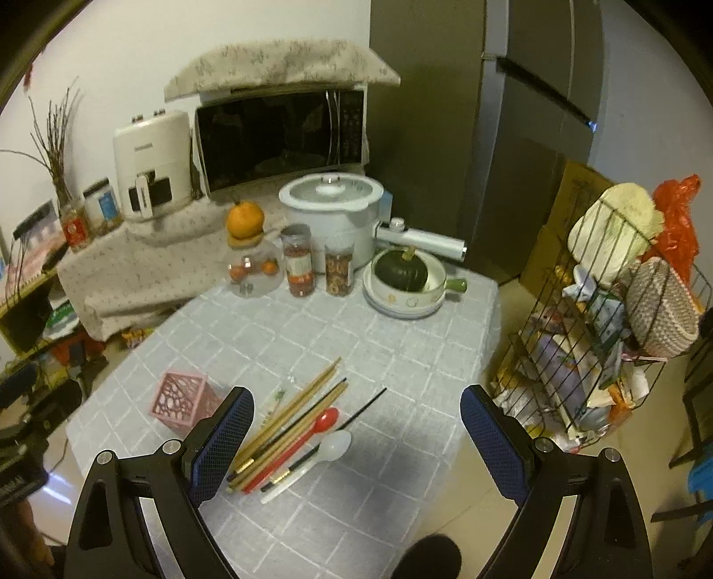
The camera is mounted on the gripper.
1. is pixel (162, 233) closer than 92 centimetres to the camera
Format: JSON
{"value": true}
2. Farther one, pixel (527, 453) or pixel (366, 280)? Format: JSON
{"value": "pixel (366, 280)"}
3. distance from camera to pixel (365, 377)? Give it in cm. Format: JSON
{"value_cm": 44}
